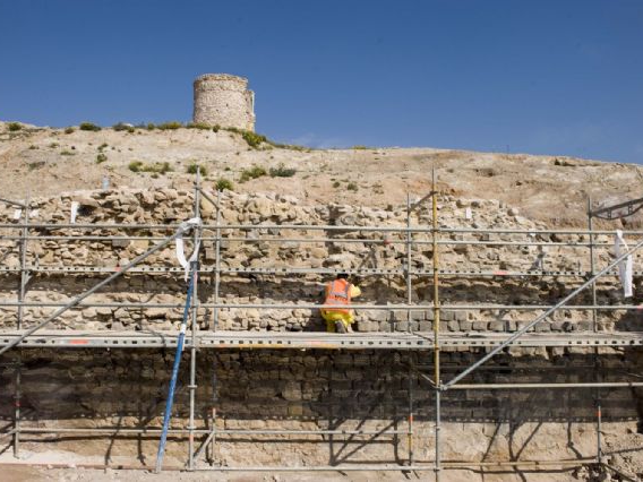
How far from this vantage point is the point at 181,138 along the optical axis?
2385 cm

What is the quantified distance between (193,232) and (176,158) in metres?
14.7

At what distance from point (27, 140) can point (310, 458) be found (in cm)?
2088

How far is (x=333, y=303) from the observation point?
7196 mm

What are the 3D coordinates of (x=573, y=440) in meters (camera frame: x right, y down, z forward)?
(3.41, 2.70, 7.34)

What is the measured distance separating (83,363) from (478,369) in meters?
5.23

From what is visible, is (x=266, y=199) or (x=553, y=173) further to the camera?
(x=553, y=173)

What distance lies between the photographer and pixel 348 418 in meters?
7.09

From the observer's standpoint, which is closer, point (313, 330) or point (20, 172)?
point (313, 330)

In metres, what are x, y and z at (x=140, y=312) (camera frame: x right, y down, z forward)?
(-2.50, 1.00, 7.39)

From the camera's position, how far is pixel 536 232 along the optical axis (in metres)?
6.55

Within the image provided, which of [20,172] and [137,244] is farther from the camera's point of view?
[20,172]

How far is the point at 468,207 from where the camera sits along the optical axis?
8648 mm

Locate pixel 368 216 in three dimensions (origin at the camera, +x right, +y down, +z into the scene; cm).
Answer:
(71, -37, 819)

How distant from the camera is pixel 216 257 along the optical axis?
23.8 feet

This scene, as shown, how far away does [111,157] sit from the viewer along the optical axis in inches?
799

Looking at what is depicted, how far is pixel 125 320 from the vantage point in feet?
24.1

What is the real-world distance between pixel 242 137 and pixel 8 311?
18.3 metres

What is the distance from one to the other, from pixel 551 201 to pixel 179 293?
33.9 ft

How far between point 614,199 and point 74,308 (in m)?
12.3

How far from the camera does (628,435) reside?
7382 mm
